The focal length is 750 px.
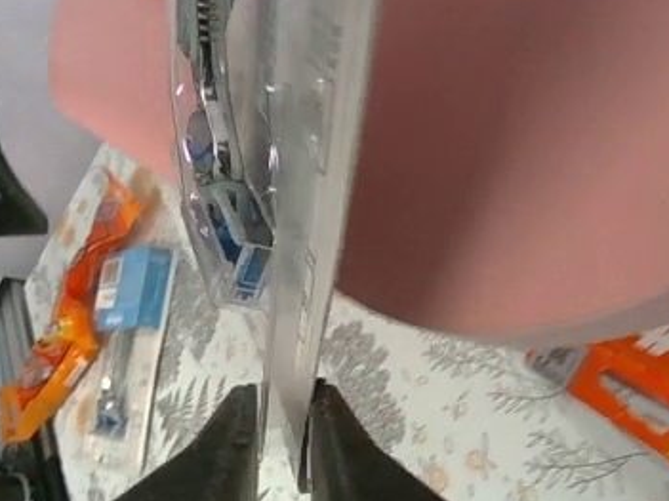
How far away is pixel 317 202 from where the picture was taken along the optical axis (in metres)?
0.111

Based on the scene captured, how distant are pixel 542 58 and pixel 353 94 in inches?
2.62

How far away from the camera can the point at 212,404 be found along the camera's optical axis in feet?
1.729

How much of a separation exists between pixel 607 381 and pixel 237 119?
0.657 ft

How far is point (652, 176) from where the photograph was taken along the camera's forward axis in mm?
127

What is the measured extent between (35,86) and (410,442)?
1.903 ft

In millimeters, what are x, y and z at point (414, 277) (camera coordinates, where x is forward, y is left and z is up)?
(158, -17, -6)

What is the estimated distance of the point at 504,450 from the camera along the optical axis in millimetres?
352

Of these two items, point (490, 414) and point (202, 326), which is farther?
point (202, 326)

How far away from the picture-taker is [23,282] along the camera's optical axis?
89.1 centimetres

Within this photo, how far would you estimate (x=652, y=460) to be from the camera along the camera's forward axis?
11.95 inches

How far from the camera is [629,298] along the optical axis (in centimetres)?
12.4

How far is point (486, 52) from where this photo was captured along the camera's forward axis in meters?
0.161

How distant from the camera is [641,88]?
13.3 cm

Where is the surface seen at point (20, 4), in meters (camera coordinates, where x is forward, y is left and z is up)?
(0.715, 0.302, 0.235)

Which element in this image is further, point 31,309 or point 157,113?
point 31,309

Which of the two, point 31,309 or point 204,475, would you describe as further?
point 31,309

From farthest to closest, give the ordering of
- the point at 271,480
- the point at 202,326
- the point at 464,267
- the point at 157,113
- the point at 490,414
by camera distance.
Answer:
the point at 202,326, the point at 271,480, the point at 490,414, the point at 157,113, the point at 464,267

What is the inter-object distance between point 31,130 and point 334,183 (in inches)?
30.27

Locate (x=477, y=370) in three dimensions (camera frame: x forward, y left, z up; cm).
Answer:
(37.6, -7.1, -6.0)

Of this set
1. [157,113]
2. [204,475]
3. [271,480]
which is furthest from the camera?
[271,480]

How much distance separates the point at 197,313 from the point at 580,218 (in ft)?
1.534

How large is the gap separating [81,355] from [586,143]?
1.969 ft
